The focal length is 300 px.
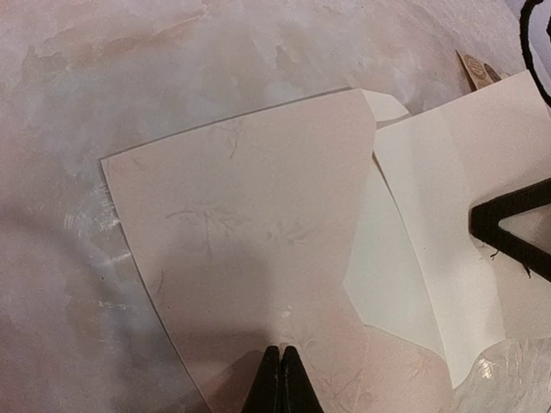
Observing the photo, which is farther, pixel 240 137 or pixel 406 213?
pixel 406 213

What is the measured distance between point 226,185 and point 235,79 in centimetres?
4.5

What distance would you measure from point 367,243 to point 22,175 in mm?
133

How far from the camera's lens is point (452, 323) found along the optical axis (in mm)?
131

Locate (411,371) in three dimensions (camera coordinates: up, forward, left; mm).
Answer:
(-75, 116, -62)

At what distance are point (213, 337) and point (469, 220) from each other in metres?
0.133

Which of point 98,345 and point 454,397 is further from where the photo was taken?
point 454,397

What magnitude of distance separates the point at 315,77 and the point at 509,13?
19.85 inches

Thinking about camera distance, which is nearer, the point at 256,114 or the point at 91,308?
the point at 91,308

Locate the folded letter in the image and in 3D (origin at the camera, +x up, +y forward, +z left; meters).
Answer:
(430, 258), at (-0.025, 0.132, -0.074)

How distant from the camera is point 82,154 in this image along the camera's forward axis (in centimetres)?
8.8

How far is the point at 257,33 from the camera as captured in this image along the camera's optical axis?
0.123 meters

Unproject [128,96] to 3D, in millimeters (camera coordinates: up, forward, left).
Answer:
(40, 97, 54)

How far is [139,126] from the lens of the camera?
0.097 metres

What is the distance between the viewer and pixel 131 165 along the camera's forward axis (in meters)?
0.094

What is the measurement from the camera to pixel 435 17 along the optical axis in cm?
19.3

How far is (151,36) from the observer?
0.105 meters

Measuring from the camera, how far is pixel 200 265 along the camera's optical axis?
9.6 centimetres
